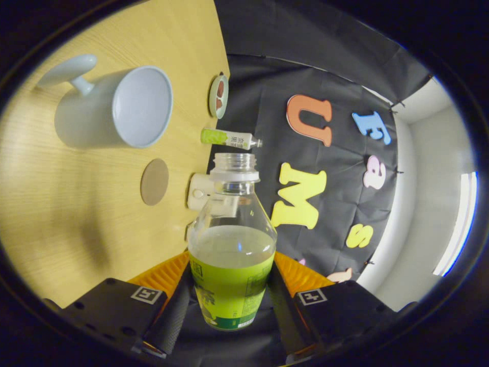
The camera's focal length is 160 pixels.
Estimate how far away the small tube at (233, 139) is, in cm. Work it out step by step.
True size ≈ 20.6 cm
Edges: (200, 135), (261, 143)
Apparent size = sqrt((261 - 200)^2 + (143 - 135)^2) = 62 px
Distance from the camera = focal length * true size / apparent size = 160 * 20.6 / 62 = 53.2 cm
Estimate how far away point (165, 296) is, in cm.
6.6
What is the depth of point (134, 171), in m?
0.261
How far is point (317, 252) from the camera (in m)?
0.834
